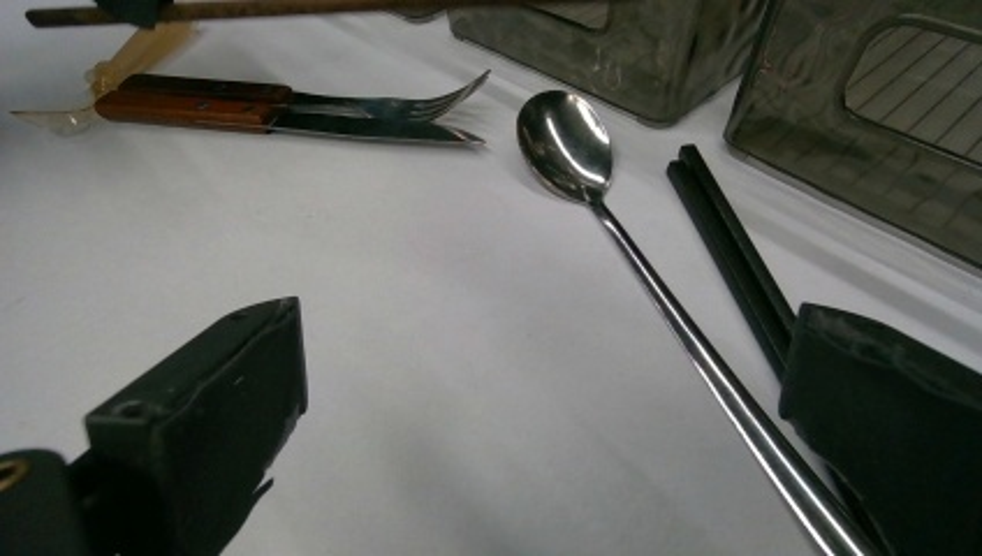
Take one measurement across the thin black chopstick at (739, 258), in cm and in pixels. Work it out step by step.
Physical span ~ 1.2 cm
Opposite edges: (720, 268), (753, 251)
Span in the image = sqrt((753 - 720)**2 + (268 - 251)**2) = 37 px
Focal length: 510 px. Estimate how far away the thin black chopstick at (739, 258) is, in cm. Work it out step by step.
Depth = focal length * physical span / span in the image = 510 * 1.2 / 37 = 16.5 cm
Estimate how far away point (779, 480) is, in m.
0.122
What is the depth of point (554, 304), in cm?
16.2
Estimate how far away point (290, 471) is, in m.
0.134
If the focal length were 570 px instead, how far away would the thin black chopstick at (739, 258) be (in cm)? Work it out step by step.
Depth = focal length * physical span / span in the image = 570 * 1.2 / 37 = 18.5 cm
